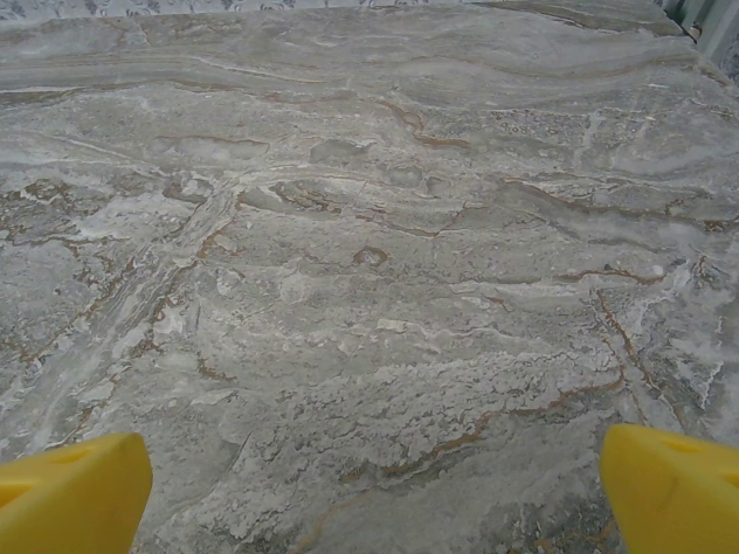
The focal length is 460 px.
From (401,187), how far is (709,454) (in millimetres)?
178

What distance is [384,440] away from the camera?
15.4 centimetres

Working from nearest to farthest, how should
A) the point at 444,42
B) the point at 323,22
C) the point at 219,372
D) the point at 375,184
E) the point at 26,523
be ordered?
the point at 26,523
the point at 219,372
the point at 375,184
the point at 444,42
the point at 323,22

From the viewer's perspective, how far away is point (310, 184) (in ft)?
0.77

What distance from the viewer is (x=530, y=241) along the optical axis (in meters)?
0.21

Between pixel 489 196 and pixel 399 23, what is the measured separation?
0.20 m

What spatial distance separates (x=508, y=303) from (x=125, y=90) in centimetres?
27.5

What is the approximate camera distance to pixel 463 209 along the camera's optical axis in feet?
0.72

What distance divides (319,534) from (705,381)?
0.15m

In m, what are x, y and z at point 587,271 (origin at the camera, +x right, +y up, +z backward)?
(0.094, 0.002, -0.196)

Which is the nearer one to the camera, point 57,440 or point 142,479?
point 142,479

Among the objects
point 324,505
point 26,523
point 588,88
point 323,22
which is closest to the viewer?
point 26,523

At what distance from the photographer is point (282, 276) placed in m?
0.20

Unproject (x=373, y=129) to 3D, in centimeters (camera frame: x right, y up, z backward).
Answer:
(0.2, 8.5, -26.3)

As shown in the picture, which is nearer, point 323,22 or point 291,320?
point 291,320

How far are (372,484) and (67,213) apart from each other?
0.648ft

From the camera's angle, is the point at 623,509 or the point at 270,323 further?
the point at 270,323

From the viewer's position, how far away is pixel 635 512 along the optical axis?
8.4 cm

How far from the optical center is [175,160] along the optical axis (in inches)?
9.81

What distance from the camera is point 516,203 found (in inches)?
8.78

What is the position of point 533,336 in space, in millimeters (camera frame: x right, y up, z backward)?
(64, -23, -178)

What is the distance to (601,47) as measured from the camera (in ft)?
1.04

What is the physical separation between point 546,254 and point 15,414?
0.716ft
